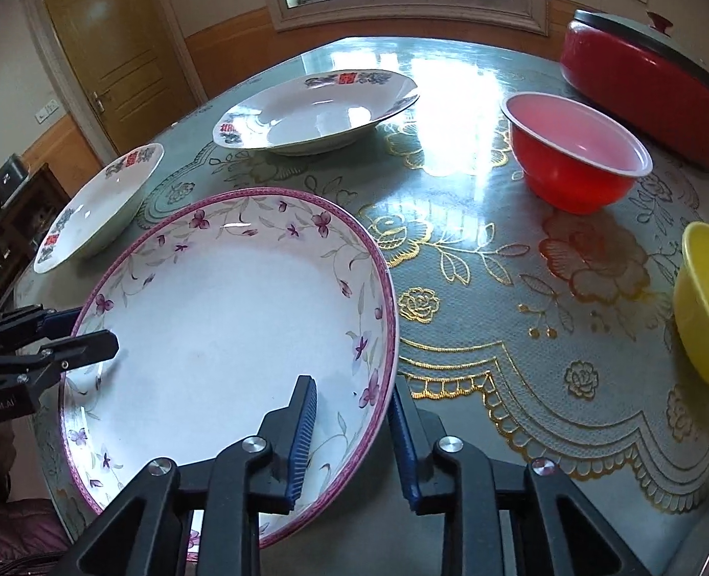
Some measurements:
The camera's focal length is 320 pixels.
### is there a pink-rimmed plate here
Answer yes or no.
yes

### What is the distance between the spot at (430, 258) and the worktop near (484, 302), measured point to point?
1.6 inches

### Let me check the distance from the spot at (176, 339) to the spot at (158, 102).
106.0 inches

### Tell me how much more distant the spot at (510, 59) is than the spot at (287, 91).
4.7 inches

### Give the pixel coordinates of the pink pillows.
I'd need a view that shows the pink pillows, and this one doesn't.

